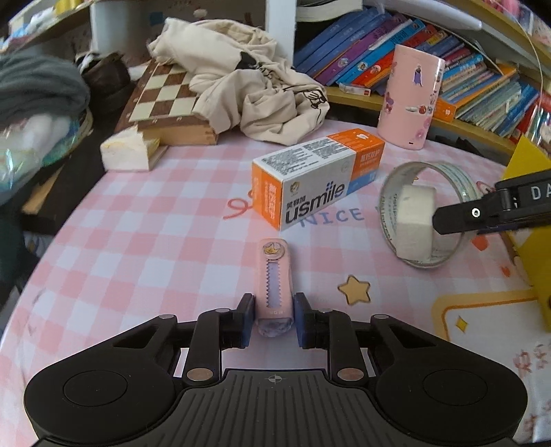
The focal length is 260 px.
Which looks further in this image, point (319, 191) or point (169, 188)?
point (169, 188)

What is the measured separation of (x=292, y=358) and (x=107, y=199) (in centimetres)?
25.4

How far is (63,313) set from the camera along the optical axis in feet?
0.492

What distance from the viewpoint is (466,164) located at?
360 millimetres

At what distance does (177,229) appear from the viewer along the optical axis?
219 millimetres

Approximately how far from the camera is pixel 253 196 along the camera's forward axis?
228 mm

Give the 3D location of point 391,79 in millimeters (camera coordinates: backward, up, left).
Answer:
(-315, 244, -177)

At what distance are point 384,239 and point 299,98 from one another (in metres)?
0.265

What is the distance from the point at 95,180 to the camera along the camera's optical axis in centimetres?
26.7

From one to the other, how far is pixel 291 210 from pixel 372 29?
43.5cm

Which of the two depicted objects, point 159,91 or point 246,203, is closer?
point 246,203

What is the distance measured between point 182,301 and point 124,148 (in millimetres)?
218

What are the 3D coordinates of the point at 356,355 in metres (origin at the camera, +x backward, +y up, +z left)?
(-0.068, -0.035, -0.024)

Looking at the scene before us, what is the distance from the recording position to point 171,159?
0.302 metres

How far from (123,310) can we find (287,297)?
12.2cm

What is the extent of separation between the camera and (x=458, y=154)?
385 millimetres

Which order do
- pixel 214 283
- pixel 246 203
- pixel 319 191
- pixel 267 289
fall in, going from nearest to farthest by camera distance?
pixel 267 289
pixel 214 283
pixel 319 191
pixel 246 203

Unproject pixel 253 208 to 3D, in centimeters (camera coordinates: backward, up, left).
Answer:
(-23.8, 2.8, 2.2)

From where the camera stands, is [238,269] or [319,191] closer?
[238,269]

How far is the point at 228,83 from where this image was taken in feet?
0.867

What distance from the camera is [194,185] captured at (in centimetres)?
26.3

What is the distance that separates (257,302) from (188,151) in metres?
0.251

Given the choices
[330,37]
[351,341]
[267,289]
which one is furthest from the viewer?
[330,37]
